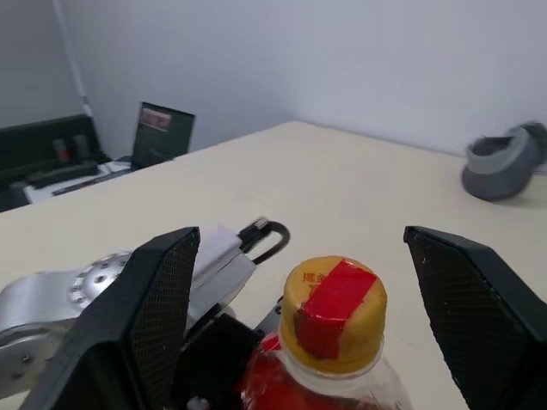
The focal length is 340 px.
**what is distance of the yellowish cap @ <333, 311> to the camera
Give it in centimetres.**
The yellowish cap @ <333, 311> sits about 8.6 centimetres away.

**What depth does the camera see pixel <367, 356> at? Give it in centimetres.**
Around 9.0 centimetres.

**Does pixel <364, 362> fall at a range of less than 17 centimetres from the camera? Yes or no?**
yes

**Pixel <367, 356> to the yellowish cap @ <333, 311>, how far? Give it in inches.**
Approximately 0.7 inches.

